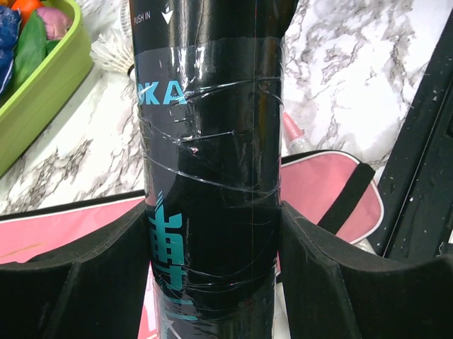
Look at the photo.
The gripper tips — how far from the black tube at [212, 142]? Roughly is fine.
It's 6 cm.
